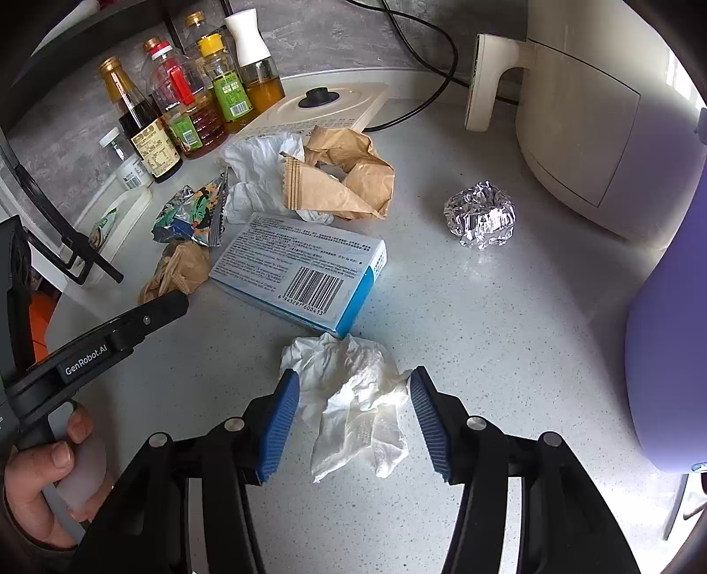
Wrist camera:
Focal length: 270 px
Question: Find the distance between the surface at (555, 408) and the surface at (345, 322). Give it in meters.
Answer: 0.132 meters

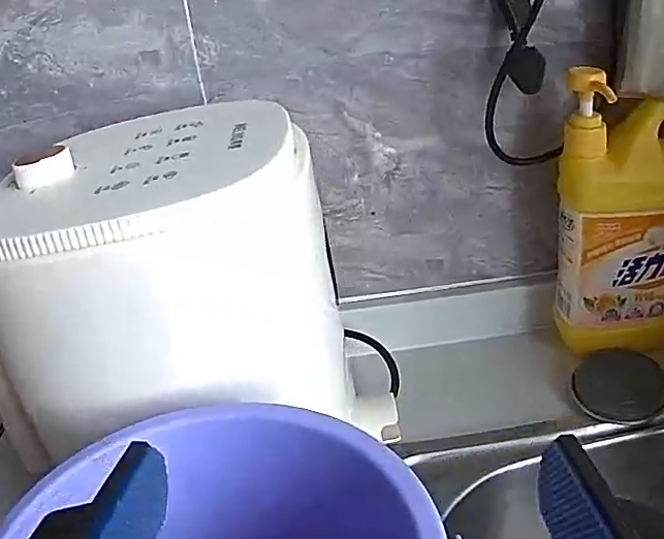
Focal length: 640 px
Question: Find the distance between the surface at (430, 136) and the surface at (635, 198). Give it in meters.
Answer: 0.170 meters

